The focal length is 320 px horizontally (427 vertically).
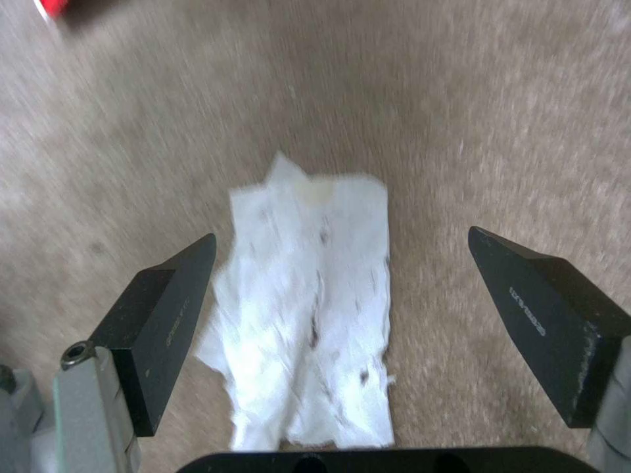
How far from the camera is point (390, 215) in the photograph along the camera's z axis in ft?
0.73

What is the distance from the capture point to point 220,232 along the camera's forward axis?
0.768 ft

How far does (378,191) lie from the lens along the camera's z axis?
0.744 feet

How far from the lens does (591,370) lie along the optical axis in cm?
7.5

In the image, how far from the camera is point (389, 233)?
22.0cm

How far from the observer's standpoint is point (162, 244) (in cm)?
24.1

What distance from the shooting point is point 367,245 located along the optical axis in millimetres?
216

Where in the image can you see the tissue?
[315,295]
